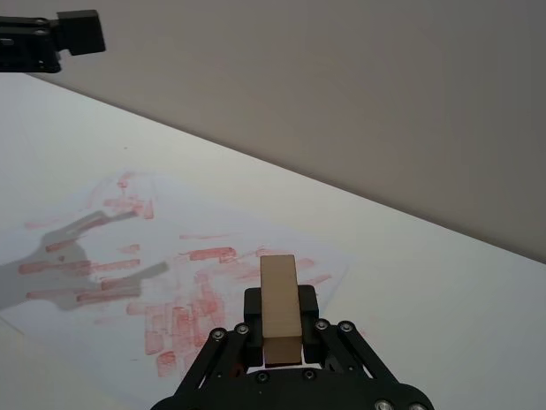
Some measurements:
Comparing how far the paper located at (157, 261) and the stamp located at (279, 288) are from the camera, the farther is the paper.
Looking at the surface at (264, 60) and the surface at (431, 381), the camera sits closer to the surface at (431, 381).
Looking at the surface at (21, 392) and the surface at (392, 55), the one further back is the surface at (392, 55).
The estimated depth of the surface at (405, 371) from the camera is 247 mm.
Measured from the camera, the surface at (484, 330) is 281 mm away.
The distance between the lens and the surface at (186, 278) is 293 mm.
